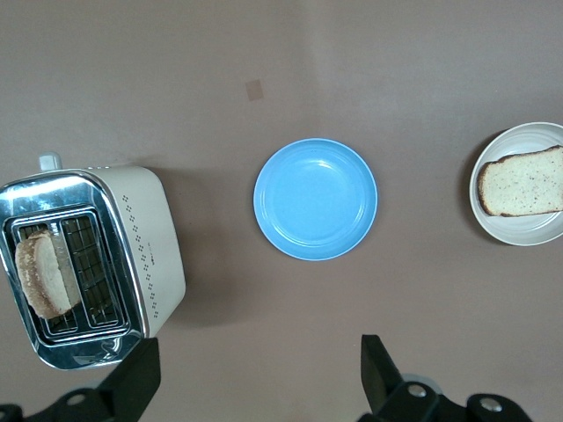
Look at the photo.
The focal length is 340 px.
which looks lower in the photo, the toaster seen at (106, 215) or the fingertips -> The fingertips.
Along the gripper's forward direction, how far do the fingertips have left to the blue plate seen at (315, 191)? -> 40.7 cm.
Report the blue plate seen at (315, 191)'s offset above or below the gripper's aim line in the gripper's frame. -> 6.6 cm up.
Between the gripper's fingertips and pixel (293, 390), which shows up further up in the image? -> The gripper's fingertips.
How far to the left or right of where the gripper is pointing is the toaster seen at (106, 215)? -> 19.8 cm to the left.
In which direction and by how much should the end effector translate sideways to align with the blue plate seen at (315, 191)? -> 6.1 cm to the right.
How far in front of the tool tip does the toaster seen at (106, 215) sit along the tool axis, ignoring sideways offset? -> 23.8 cm.
